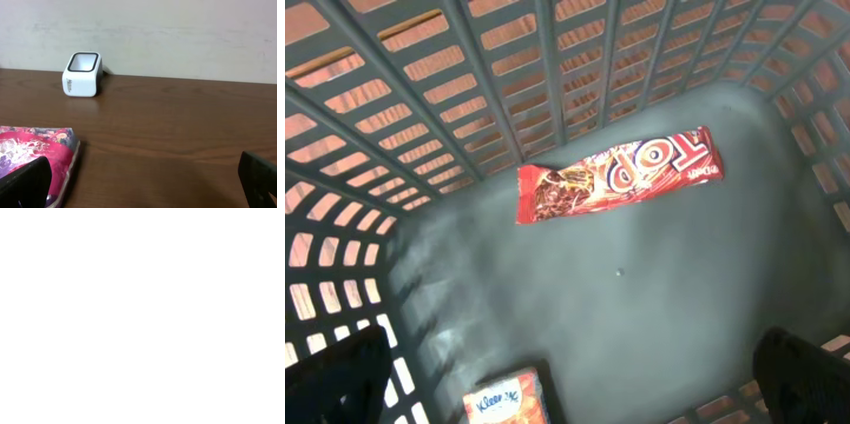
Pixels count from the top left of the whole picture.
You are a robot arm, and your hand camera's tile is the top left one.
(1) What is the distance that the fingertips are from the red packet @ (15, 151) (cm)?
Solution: approx 21.9 centimeters
